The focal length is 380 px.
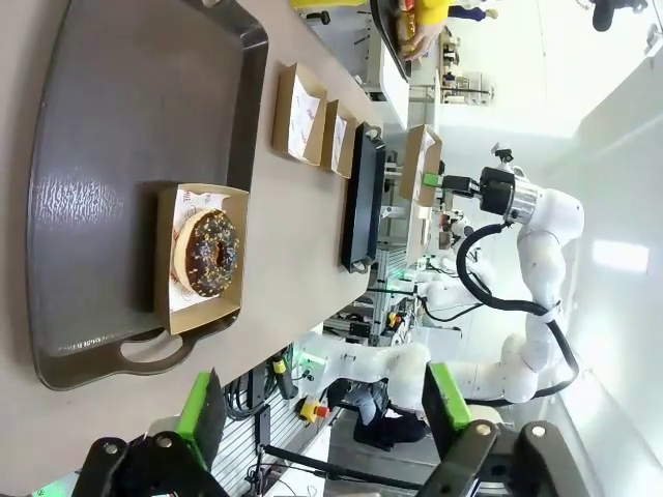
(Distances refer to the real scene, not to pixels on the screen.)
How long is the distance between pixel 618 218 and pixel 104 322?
124.47 inches

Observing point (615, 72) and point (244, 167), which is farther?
point (615, 72)

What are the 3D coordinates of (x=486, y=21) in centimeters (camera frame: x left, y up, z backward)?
(-216.2, 322.3, -419.4)

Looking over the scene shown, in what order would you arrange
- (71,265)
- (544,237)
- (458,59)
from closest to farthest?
1. (71,265)
2. (544,237)
3. (458,59)

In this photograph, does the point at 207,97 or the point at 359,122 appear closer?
the point at 207,97

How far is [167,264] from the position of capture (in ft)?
1.056

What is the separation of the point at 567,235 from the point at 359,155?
20.70 inches

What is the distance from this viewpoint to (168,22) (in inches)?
11.76

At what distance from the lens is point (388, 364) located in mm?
1074

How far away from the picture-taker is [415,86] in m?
3.720

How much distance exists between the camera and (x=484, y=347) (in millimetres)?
4275

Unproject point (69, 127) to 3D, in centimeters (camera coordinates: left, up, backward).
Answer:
(20.3, 9.7, -23.0)

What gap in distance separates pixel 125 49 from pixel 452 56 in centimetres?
447.2

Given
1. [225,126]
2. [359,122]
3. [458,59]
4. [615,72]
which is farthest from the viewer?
[458,59]

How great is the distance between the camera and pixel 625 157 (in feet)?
7.131

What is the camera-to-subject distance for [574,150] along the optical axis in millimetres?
3247

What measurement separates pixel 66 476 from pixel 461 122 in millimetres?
4256

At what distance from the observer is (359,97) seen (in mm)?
918

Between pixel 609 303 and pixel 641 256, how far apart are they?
21.74 inches

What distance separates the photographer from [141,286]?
332mm

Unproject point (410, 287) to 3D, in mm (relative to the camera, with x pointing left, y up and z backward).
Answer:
(-651, -281, -3000)

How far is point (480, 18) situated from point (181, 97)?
5.362 meters

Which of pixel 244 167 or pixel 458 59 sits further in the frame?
pixel 458 59
